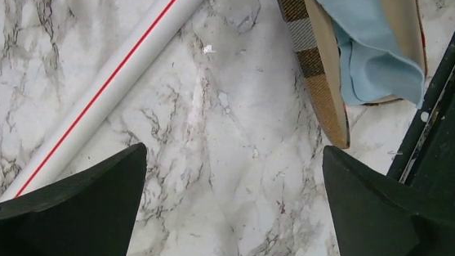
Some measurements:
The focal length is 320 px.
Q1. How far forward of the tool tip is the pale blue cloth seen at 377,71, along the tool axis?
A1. About 0.09 m

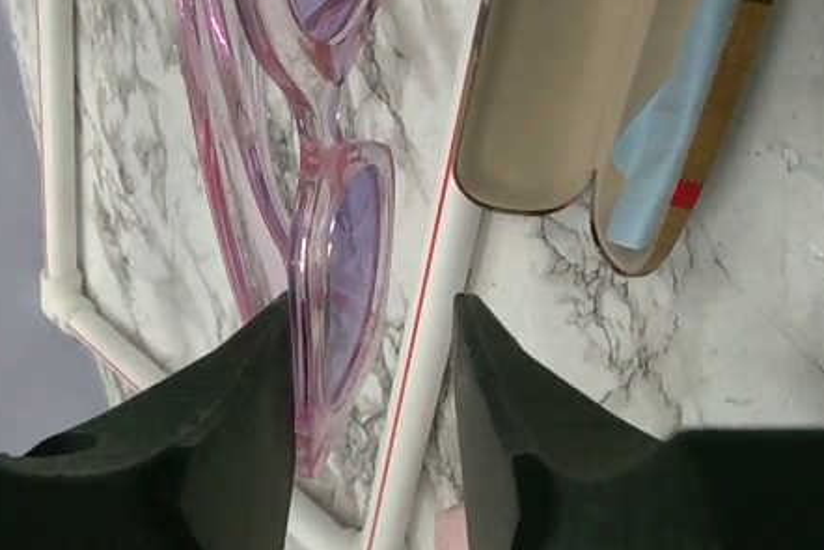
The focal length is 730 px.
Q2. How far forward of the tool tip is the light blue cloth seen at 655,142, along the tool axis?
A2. About 0.11 m

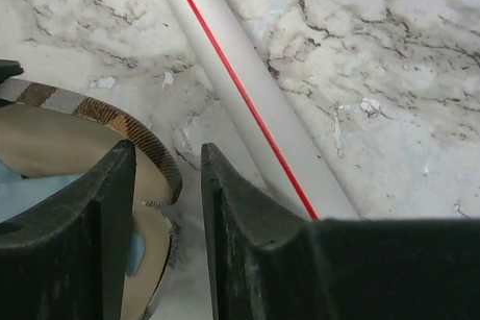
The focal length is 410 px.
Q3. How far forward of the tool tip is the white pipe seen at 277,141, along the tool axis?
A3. About 0.01 m

